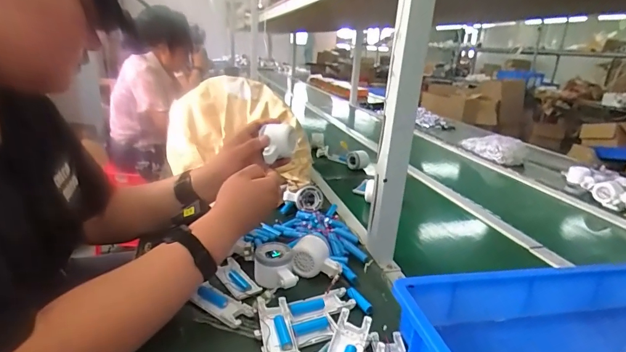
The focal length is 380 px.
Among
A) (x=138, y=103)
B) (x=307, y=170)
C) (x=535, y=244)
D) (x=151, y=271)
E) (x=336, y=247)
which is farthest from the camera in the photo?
(x=138, y=103)

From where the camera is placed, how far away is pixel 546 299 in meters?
0.545

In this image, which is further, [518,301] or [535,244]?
[535,244]

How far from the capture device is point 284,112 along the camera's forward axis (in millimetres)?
996

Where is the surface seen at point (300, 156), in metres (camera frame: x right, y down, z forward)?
(-0.030, -0.045, 0.888)

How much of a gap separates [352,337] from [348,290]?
0.108 metres

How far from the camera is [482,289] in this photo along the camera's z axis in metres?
0.516

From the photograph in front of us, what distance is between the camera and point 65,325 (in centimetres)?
42.3

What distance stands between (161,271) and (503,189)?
1318mm

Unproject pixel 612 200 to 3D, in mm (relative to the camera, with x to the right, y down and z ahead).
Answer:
(772, 63, 978)

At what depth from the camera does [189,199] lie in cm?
66.5

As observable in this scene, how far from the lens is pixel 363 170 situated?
3.825 ft

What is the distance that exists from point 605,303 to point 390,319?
0.331m

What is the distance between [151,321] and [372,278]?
0.333 meters

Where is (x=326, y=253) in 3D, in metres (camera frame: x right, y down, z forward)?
(0.021, 0.126, 0.613)

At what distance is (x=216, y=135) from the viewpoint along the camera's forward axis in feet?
2.957

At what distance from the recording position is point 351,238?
0.710 m

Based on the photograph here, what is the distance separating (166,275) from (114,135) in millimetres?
1495

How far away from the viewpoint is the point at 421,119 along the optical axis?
189.1cm

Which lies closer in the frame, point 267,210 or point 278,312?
point 278,312

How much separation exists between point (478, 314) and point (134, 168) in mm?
1623

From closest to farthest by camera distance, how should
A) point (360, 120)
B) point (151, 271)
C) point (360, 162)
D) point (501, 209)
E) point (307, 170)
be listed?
point (151, 271), point (307, 170), point (360, 162), point (501, 209), point (360, 120)

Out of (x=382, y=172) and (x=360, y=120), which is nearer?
(x=382, y=172)
